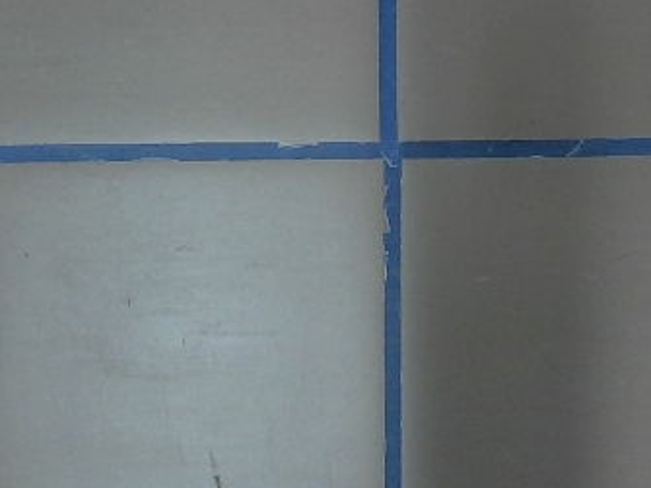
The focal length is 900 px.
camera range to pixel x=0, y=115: 50.9 cm
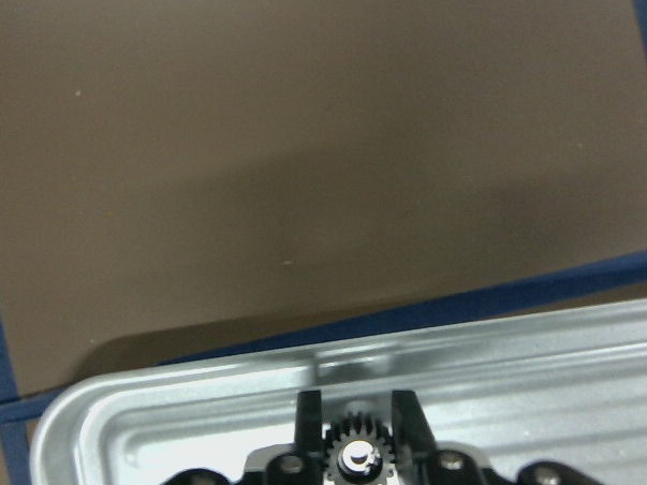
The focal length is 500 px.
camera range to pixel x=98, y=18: 17.3 cm
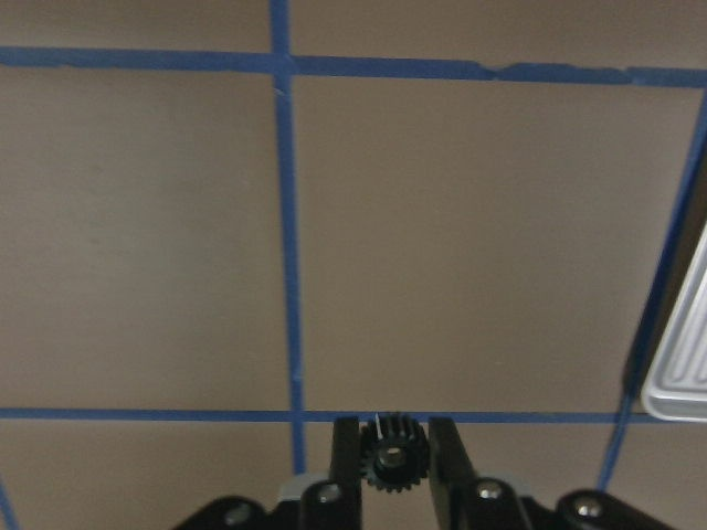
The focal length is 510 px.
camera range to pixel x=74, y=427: 38.7 cm
